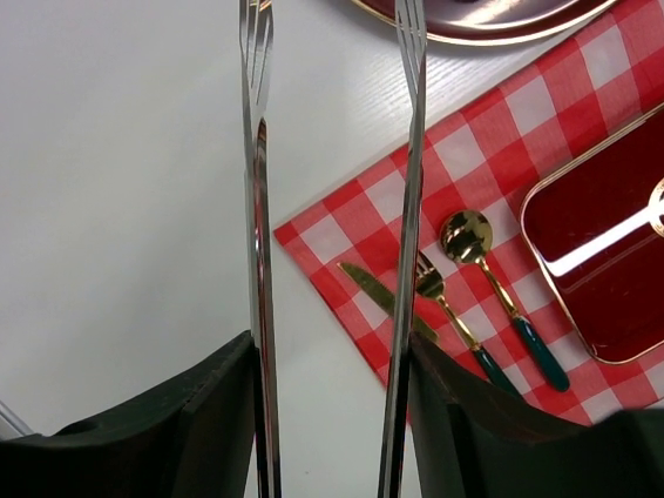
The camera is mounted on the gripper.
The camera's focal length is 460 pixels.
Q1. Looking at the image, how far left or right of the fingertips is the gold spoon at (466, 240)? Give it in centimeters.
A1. 9.2 cm to the right

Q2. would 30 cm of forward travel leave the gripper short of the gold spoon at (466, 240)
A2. No

